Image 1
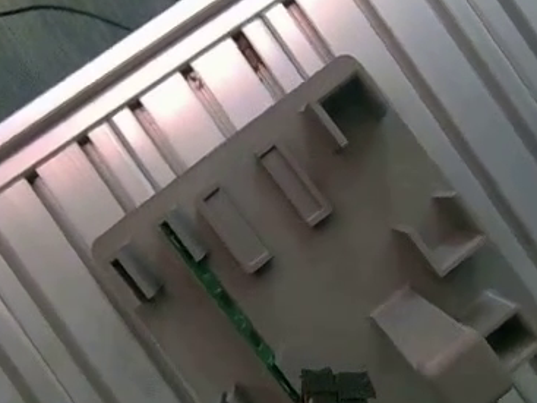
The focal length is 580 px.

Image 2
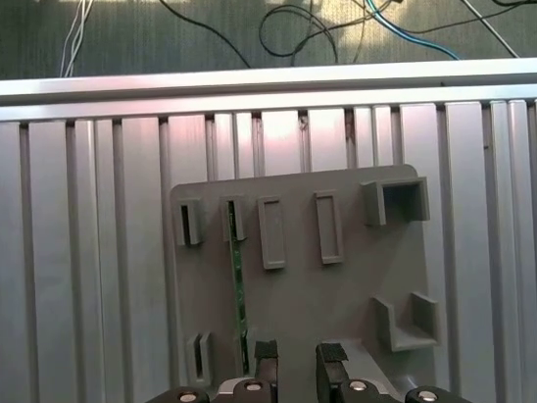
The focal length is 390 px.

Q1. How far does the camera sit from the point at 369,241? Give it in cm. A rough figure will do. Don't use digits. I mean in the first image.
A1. thirty-six centimetres

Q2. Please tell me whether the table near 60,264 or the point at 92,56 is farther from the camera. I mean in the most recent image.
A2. the point at 92,56

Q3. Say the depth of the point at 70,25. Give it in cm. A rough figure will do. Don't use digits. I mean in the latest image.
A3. one hundred nineteen centimetres

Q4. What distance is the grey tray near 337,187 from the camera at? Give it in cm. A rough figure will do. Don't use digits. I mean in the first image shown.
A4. thirty-six centimetres

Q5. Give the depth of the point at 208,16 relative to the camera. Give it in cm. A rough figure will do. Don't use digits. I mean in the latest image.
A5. one hundred eighteen centimetres

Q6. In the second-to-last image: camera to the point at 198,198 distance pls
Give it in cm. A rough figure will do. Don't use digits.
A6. thirty-five centimetres

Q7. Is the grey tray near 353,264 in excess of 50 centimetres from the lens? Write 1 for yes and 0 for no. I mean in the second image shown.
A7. 0

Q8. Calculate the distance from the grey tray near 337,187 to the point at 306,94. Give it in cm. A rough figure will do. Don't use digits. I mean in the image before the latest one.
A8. six centimetres

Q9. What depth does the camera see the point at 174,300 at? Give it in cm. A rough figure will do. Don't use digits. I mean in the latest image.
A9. thirty-three centimetres

